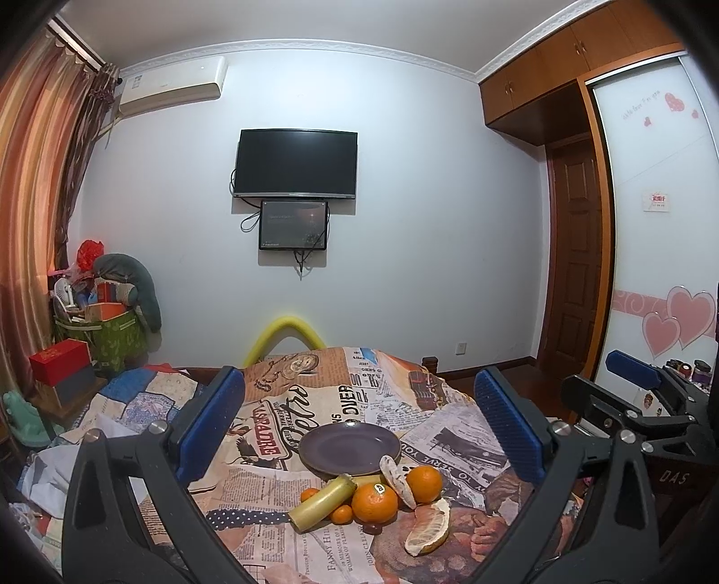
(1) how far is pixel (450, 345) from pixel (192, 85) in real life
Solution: ~2.59 m
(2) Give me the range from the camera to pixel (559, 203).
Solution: ~1.80 m
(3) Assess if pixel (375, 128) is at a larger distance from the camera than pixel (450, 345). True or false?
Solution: false
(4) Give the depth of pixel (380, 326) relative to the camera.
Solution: ~1.81 m
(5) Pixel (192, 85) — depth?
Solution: ~1.15 m
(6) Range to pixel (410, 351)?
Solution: ~1.89 m
